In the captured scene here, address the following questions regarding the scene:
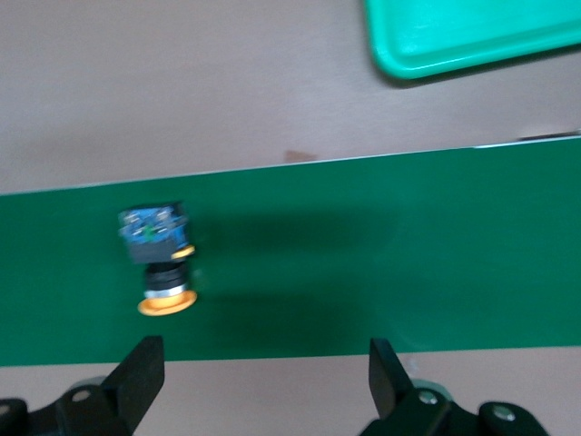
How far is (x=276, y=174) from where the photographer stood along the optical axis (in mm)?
248

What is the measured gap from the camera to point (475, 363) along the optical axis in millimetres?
335

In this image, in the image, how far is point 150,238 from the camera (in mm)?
233

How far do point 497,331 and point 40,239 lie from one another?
35.2cm

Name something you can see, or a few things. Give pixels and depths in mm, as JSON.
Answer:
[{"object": "green tray", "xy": [471, 36], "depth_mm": 283}]

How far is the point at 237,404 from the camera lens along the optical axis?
0.369 meters

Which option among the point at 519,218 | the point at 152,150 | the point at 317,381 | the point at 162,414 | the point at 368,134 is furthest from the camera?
the point at 162,414

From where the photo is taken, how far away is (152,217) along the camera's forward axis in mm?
230

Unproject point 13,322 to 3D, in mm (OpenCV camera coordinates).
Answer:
(-232, 86, 289)

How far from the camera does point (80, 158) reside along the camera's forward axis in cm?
33.7

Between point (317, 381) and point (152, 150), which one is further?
point (317, 381)

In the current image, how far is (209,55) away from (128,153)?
11.9 cm

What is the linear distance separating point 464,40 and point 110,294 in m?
0.351

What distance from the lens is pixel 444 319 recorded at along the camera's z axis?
0.834 ft

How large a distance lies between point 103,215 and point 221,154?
0.113 meters

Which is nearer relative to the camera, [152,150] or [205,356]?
[205,356]

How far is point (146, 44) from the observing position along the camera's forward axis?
0.312m

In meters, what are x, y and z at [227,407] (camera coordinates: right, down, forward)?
(-0.070, 0.200, 0.371)
